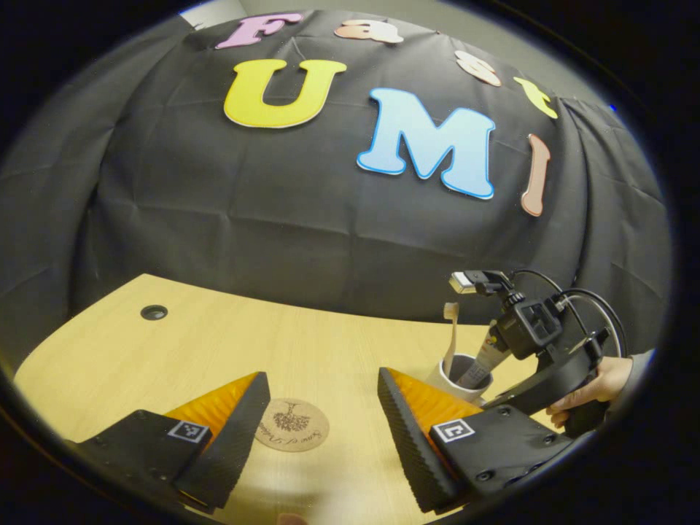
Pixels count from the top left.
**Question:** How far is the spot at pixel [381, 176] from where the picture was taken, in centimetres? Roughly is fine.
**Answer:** approx. 61 centimetres

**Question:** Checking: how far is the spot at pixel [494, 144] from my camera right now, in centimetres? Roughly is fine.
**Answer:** approx. 56 centimetres

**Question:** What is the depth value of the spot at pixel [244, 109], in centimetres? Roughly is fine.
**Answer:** approx. 51 centimetres

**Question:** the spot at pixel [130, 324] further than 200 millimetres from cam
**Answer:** yes

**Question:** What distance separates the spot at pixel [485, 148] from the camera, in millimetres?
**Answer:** approx. 585 millimetres

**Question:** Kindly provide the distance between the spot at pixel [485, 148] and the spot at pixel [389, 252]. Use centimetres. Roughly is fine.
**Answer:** approx. 53 centimetres

